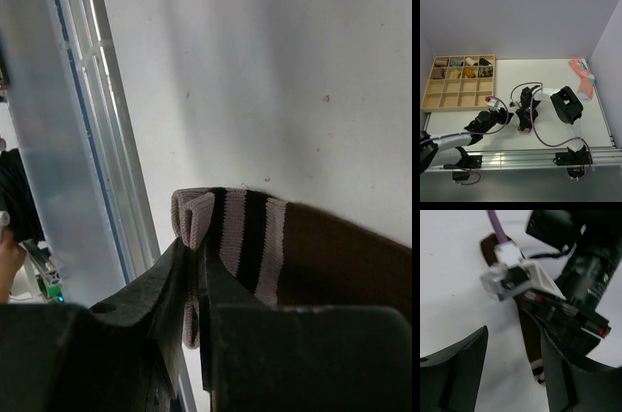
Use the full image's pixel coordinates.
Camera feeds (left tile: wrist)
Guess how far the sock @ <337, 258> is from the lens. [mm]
The camera is 119 mm from the sock @ <337, 258>.

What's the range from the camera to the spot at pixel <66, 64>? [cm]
Depth: 31.3 cm.

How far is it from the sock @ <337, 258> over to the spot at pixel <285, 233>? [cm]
Just about 2.3 cm.

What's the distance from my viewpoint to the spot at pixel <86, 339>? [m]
I'd estimate 0.044 m.

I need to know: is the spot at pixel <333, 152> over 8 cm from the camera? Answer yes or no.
yes

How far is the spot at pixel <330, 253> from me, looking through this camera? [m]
About 0.121 m.

